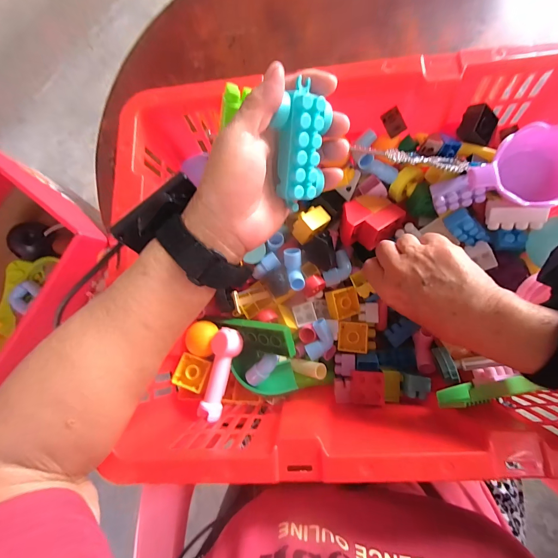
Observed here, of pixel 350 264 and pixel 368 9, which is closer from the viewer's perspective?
pixel 350 264

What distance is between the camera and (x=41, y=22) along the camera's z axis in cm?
127.6

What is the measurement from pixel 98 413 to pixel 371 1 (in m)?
0.66

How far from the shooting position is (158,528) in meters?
0.34

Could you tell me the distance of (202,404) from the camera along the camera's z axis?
1.005ft

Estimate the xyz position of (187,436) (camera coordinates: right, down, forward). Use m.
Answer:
(-0.079, 0.139, 0.278)

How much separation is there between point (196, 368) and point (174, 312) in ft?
0.42

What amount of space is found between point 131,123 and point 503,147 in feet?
1.18

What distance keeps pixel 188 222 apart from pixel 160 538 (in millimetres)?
344

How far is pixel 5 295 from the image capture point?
57.2cm

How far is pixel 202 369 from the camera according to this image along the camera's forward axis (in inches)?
12.76

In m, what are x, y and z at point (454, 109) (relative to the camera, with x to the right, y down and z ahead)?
(0.187, -0.180, 0.304)

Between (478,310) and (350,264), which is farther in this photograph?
(350,264)

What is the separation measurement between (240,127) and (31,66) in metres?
1.65

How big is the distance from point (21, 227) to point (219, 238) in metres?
0.53

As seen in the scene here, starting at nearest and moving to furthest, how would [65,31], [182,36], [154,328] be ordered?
[154,328], [182,36], [65,31]

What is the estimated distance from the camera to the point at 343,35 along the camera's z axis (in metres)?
0.47

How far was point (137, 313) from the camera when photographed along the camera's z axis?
207 mm

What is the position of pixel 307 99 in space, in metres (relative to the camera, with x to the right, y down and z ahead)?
(0.020, -0.120, 0.197)

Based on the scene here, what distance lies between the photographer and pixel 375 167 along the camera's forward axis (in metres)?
0.33

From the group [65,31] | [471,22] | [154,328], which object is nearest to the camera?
[154,328]

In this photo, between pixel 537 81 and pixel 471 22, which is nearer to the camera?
pixel 537 81

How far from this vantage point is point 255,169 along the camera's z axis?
0.20 metres
